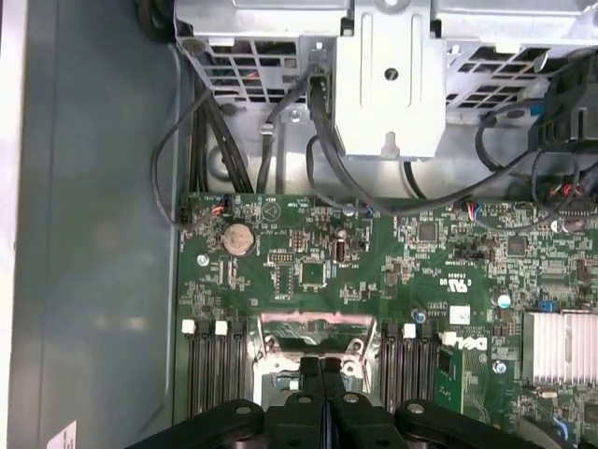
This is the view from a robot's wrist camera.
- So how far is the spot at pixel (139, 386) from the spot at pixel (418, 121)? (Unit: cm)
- 19.3 cm.
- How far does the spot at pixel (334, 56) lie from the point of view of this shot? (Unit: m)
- 0.165 m.
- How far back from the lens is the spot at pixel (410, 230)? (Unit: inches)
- 9.5 in.
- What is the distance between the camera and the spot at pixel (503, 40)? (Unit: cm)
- 16.5 cm.
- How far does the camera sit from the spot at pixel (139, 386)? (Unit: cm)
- 19.7 cm.
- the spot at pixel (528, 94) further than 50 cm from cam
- Nope.
